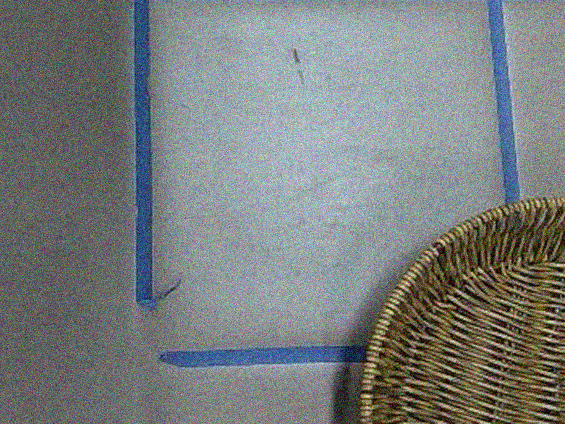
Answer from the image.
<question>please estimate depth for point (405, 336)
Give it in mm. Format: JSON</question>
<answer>{"result_mm": 456}</answer>
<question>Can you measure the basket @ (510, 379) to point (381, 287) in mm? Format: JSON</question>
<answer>{"result_mm": 94}</answer>
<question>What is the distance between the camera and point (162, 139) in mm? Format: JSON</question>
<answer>{"result_mm": 466}</answer>
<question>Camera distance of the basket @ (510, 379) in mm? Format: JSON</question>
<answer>{"result_mm": 471}</answer>
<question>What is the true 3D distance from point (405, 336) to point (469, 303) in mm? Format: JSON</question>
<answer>{"result_mm": 49}</answer>
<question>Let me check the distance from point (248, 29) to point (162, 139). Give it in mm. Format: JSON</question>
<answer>{"result_mm": 91}</answer>
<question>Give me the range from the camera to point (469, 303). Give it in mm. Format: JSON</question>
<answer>{"result_mm": 475}</answer>
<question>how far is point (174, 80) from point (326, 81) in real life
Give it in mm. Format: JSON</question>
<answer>{"result_mm": 97}</answer>
